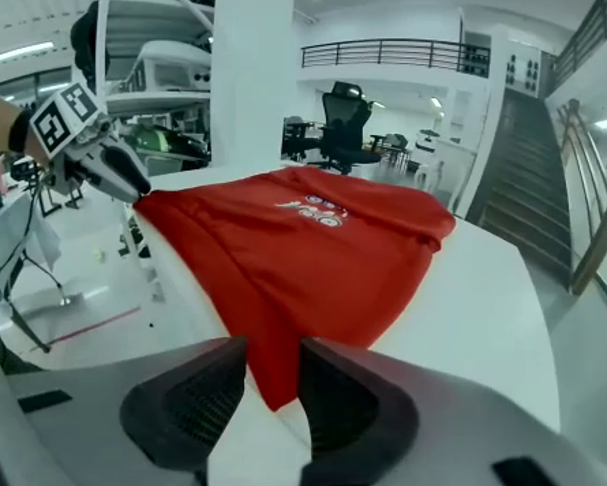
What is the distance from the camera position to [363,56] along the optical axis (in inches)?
181.29

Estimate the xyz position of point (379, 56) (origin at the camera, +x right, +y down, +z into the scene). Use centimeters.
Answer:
(228.0, -505.6, 440.7)

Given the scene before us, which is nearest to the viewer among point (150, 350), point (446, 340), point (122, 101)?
point (446, 340)

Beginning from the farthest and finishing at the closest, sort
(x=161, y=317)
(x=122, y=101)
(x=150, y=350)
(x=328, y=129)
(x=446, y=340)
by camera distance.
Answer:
1. (x=328, y=129)
2. (x=161, y=317)
3. (x=150, y=350)
4. (x=122, y=101)
5. (x=446, y=340)

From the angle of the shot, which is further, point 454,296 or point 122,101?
point 122,101

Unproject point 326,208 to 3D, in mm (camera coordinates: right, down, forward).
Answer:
(44, -65, 383)

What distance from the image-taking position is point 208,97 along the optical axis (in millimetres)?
738

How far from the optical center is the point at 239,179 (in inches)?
17.69

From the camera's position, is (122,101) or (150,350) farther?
(150,350)

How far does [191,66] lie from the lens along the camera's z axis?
654 millimetres

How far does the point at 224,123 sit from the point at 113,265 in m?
1.261

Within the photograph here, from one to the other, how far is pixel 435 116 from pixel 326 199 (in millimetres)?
6502

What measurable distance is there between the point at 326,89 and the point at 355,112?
464.7 centimetres

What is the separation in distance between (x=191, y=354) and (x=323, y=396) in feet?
0.191

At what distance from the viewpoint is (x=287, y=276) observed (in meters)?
0.197

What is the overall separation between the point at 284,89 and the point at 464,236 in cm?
84.3

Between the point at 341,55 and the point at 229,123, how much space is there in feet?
22.219

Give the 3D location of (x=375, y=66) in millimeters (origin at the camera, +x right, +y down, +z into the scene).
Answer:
(2169, -4846, 4588)

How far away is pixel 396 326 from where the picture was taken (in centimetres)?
17.9

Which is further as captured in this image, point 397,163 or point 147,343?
point 397,163

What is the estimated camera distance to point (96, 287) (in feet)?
2.957

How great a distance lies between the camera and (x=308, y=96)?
5645mm

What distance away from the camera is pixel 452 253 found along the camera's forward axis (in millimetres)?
323
